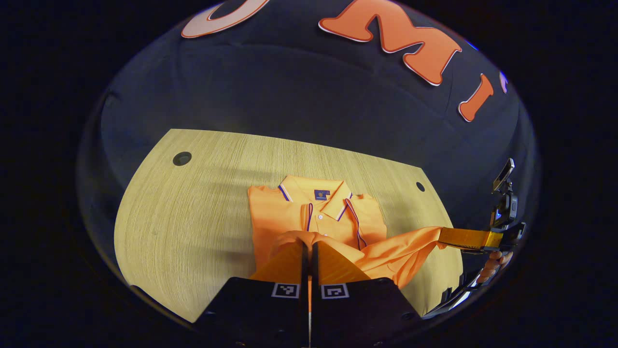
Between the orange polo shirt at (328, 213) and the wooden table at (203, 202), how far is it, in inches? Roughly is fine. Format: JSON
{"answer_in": 11}
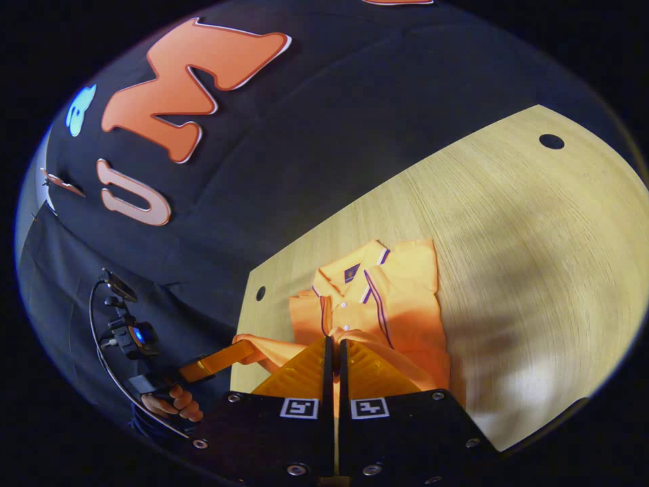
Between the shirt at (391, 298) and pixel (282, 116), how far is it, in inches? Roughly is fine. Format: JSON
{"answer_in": 15}
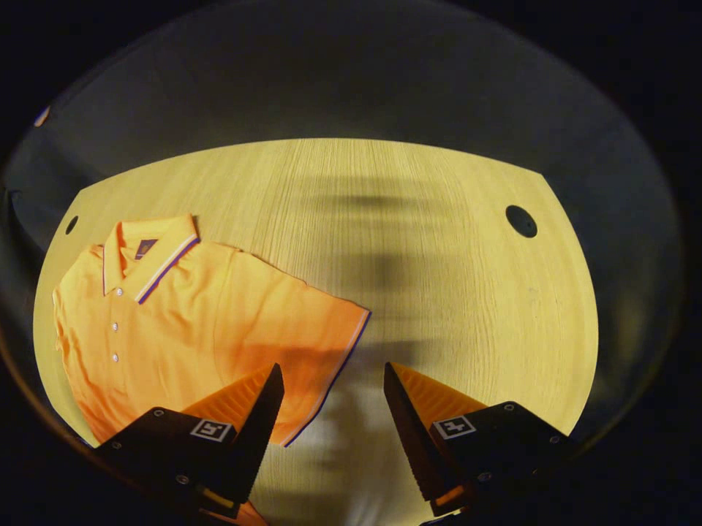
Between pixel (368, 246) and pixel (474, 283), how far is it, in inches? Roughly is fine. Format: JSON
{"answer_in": 4}
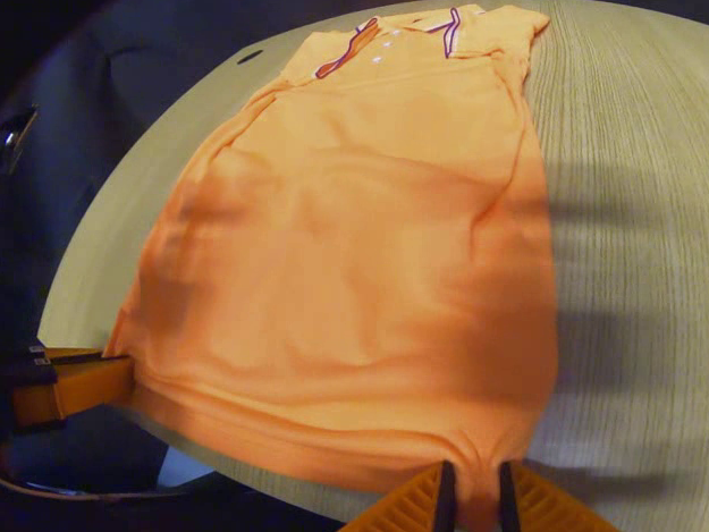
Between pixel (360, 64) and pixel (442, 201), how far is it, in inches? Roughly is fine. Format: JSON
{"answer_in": 10}
